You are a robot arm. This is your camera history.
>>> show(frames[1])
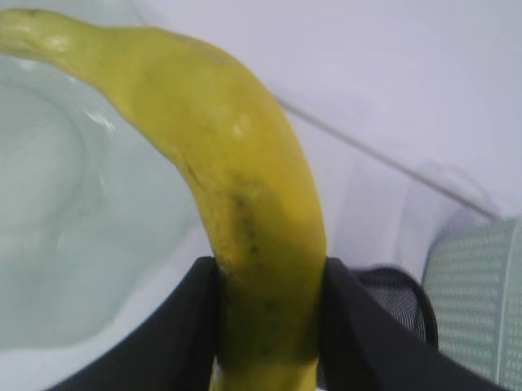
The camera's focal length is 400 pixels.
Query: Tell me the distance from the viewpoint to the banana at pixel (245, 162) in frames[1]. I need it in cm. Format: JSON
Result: {"value_cm": 9.1}
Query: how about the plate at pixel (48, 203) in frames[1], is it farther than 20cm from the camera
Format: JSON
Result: {"value": true}
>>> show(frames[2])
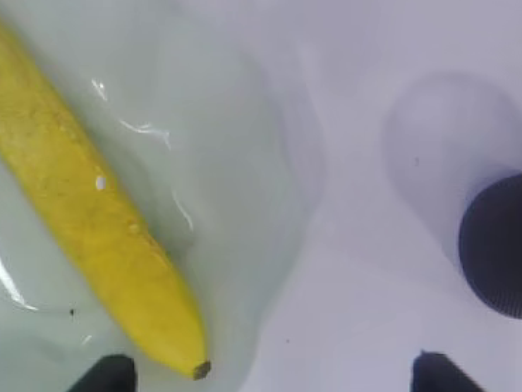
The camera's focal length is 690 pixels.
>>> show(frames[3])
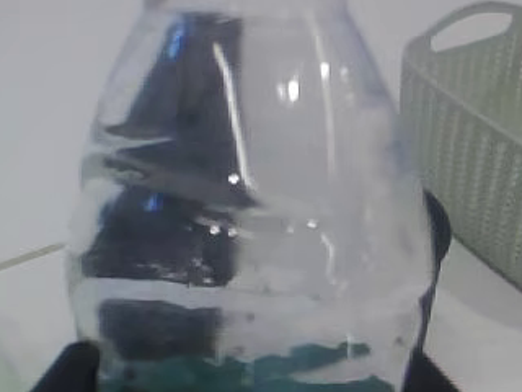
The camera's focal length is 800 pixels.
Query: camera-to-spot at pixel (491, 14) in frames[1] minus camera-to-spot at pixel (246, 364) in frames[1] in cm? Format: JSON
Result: {"value_cm": 43.9}
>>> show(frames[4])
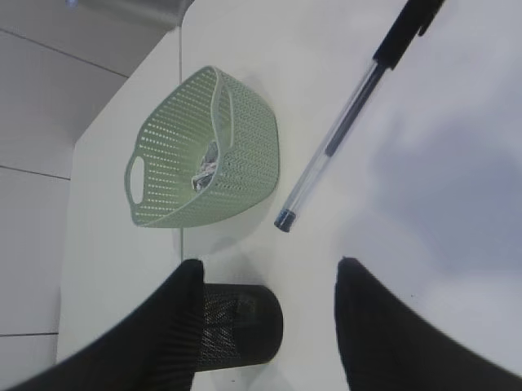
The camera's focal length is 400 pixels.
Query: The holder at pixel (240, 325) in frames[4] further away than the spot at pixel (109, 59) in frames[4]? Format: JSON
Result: {"value": false}
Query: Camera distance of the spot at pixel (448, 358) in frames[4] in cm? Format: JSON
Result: {"value_cm": 7.0}
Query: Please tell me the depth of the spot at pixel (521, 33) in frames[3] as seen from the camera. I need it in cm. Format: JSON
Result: {"value_cm": 53.2}
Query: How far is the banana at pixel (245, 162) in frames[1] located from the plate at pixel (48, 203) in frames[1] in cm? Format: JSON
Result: {"value_cm": 21.7}
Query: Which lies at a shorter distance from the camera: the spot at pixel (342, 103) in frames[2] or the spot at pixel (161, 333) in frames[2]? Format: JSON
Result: {"value": "spot at pixel (161, 333) in frames[2]"}
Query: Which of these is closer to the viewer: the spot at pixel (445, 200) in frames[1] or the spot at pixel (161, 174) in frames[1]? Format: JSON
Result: {"value": "spot at pixel (161, 174) in frames[1]"}
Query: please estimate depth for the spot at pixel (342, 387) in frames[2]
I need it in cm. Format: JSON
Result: {"value_cm": 35.3}
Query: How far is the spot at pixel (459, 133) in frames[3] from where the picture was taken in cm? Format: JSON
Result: {"value_cm": 43.1}
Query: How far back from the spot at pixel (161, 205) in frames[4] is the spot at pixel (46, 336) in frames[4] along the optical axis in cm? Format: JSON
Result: {"value_cm": 39.0}
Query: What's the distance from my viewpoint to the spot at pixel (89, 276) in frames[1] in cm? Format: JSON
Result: {"value_cm": 26.6}
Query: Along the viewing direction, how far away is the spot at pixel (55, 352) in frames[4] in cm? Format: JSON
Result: {"value_cm": 93.7}
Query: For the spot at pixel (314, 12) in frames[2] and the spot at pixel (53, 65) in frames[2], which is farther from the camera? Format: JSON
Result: {"value": "spot at pixel (314, 12) in frames[2]"}
